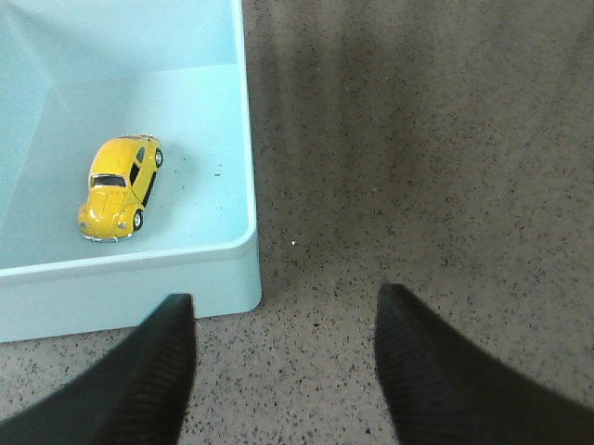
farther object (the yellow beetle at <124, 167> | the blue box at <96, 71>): the blue box
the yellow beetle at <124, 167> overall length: 9.6 centimetres
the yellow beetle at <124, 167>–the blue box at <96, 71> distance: 18.5 centimetres
